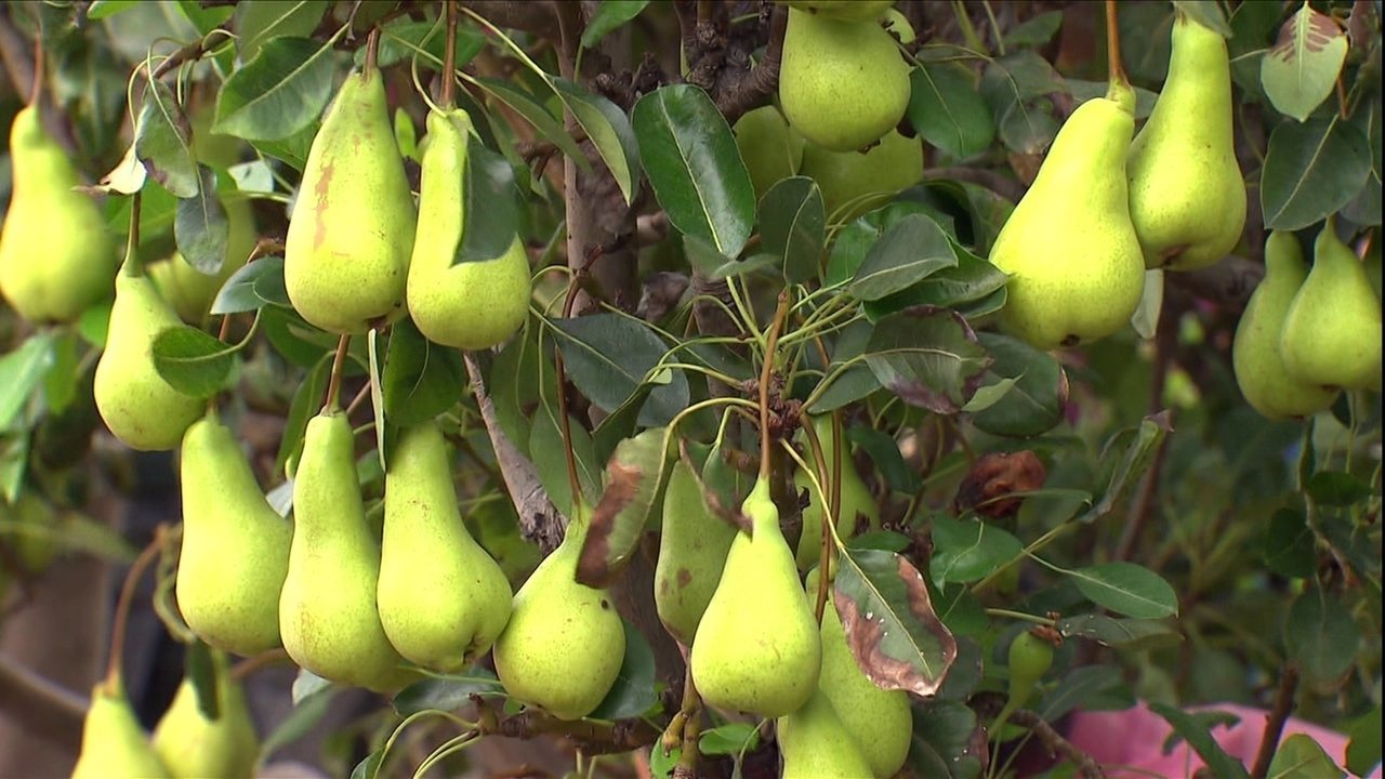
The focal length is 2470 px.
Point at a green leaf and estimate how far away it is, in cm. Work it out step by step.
Position in the image: (696, 166)
Endpoints: (657, 89), (737, 254)
Span in the image = sqrt((737 - 657)^2 + (254 - 89)^2) = 183 px
Physical span ≈ 7.4 cm
Distance from the camera = focal length * physical span / span in the image = 2470 * 7.4 / 183 = 99.9 cm
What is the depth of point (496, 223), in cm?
87.6
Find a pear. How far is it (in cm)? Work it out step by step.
Position in the image: (334, 568)
Endpoints: (320, 413), (345, 682)
Span in the image = sqrt((345 - 320)^2 + (682 - 413)^2) = 270 px
Physical span ≈ 10.5 cm
Distance from the camera = focal length * physical span / span in the image = 2470 * 10.5 / 270 = 96.1 cm
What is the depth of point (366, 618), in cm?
95.0
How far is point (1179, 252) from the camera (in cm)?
96.8
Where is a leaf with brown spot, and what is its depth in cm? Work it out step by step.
Position in the image: (892, 622)
Endpoints: (848, 548), (931, 694)
Span in the image = sqrt((931 - 848)^2 + (694 - 548)^2) = 168 px
Physical span ≈ 6.2 cm
Distance from the camera = focal length * physical span / span in the image = 2470 * 6.2 / 168 = 91.2 cm
